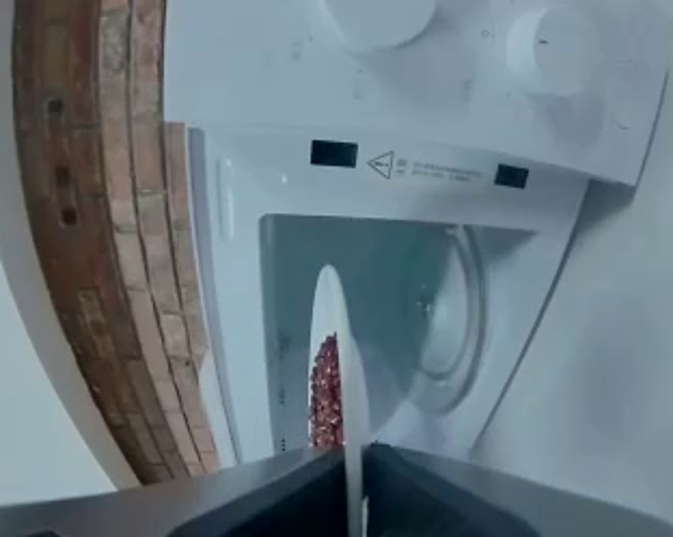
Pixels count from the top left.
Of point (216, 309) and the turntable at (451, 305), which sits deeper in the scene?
the turntable at (451, 305)
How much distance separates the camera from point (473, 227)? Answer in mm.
268 mm
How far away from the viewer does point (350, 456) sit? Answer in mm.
94 mm
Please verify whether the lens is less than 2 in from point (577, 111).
nope
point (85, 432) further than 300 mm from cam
yep
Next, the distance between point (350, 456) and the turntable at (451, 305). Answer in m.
0.245 m
